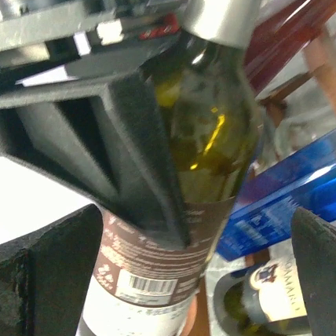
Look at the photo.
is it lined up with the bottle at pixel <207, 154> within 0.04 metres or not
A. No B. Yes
B.
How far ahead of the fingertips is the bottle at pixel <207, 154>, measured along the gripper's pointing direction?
0.010 metres
